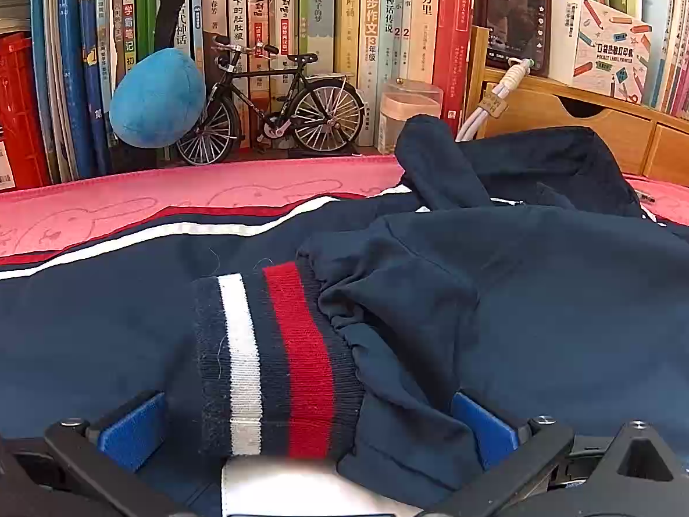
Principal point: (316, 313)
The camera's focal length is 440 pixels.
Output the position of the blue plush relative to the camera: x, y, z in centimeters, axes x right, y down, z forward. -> (-10.8, -13.1, 26.8)
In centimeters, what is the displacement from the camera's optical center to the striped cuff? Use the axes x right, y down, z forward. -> (-0.8, 2.7, 12.2)
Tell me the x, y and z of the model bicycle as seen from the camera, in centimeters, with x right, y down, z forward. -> (0.7, -15.3, 34.6)
